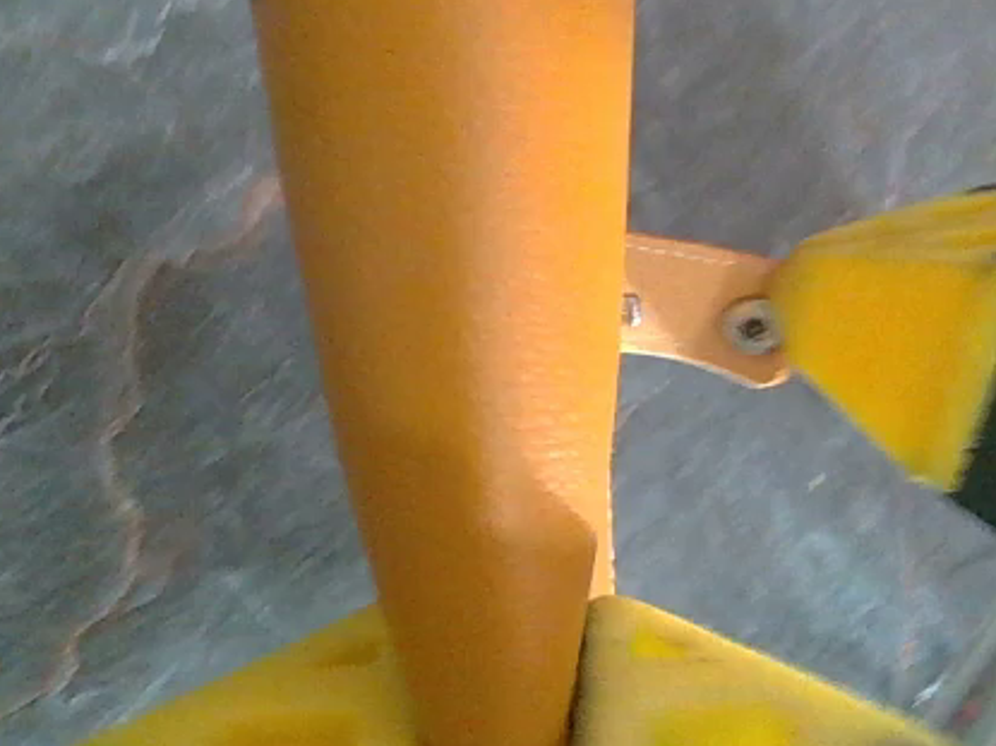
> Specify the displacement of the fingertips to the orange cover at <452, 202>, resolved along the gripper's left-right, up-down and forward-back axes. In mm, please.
left 4 mm, then up 52 mm, then back 14 mm
